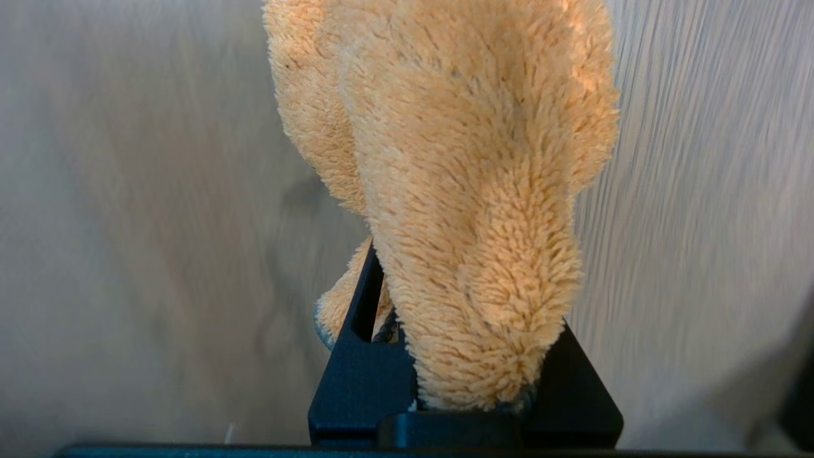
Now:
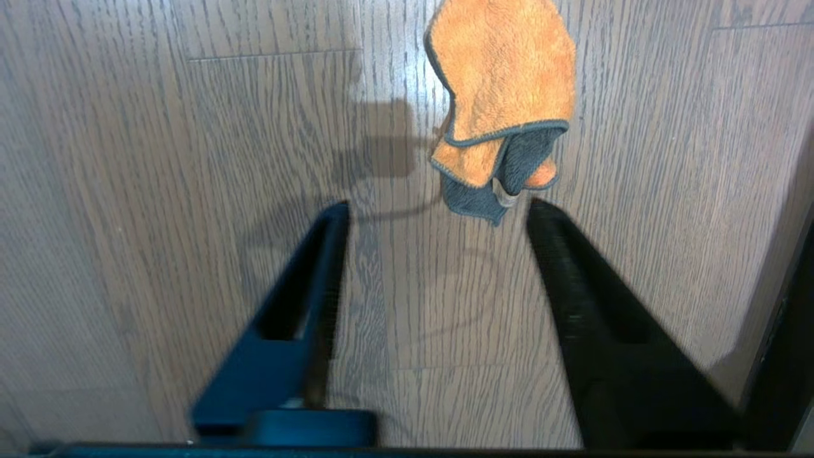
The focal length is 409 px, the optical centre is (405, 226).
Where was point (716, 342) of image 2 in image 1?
[769, 333]
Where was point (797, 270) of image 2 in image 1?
out of view
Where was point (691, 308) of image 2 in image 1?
[746, 301]
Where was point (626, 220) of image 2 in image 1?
[685, 214]
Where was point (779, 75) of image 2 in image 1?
out of view
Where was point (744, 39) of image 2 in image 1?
out of view
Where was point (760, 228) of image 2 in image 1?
out of view
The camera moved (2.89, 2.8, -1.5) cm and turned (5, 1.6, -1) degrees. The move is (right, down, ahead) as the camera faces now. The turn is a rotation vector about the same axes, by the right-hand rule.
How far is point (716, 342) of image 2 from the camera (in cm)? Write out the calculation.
Match in image 1: (769, 333)
Lens distortion: too large to triangulate
Estimated depth ~ 40.9 cm
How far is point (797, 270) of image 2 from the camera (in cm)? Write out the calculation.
Match in image 1: out of view, so can't triangulate
Estimated depth ~ 37.7 cm
